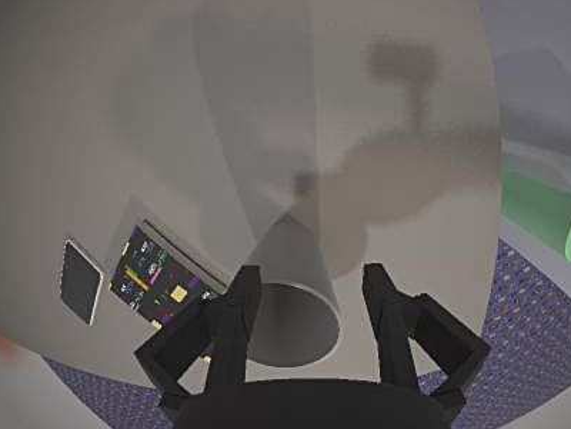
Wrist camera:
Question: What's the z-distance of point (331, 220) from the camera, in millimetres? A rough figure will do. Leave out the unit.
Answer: 245

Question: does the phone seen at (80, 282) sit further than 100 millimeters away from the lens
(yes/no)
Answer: yes

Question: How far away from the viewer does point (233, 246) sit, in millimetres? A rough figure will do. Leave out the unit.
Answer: 265

